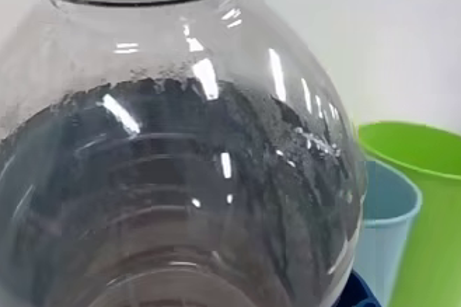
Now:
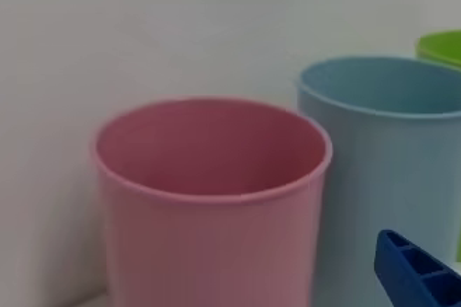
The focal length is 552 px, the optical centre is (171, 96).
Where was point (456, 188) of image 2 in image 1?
[378, 291]
